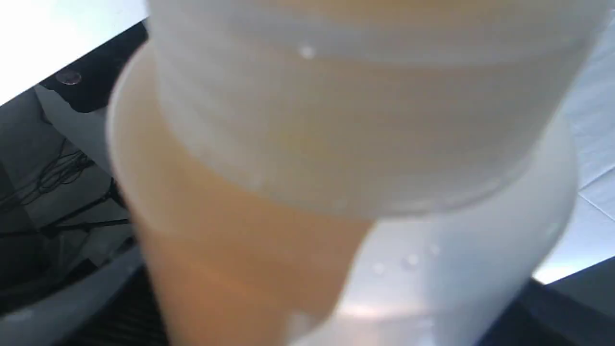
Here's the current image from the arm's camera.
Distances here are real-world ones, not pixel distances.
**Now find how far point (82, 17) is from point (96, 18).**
0.016 meters

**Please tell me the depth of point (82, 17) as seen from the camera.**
0.336 meters

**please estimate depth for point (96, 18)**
0.351 meters

